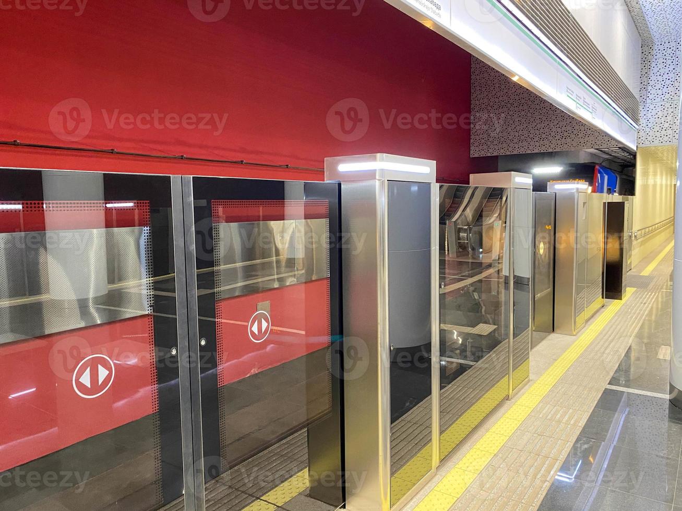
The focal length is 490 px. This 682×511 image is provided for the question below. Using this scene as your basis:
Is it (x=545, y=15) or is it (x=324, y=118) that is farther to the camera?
(x=324, y=118)

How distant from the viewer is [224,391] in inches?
69.9

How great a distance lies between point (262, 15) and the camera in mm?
4117

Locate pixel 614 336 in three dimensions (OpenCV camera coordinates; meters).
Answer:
(3.22, 0.95, 5.77)

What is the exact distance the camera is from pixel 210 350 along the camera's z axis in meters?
1.73

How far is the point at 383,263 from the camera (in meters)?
2.31

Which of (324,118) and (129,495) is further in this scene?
(324,118)

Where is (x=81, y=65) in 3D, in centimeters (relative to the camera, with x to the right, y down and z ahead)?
(-150, -110, 284)

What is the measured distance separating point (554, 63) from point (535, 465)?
272 centimetres

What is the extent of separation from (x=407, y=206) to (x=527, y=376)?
2.57m

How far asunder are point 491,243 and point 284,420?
2005 millimetres

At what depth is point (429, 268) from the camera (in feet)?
8.81

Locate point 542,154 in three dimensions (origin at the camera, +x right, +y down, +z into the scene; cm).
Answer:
(357, -180, 869)

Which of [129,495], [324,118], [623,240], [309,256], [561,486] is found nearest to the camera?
[129,495]

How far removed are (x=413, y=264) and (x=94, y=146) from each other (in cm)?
203

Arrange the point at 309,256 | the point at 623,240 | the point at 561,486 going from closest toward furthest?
the point at 309,256
the point at 561,486
the point at 623,240

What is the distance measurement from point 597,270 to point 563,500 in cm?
536

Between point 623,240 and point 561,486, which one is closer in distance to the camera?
point 561,486

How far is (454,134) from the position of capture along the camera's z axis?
27.2 ft

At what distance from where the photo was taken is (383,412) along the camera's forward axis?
2367mm

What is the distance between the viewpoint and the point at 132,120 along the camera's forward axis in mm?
3143

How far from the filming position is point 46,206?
4.31 ft

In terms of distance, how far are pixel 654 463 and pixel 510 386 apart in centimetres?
111
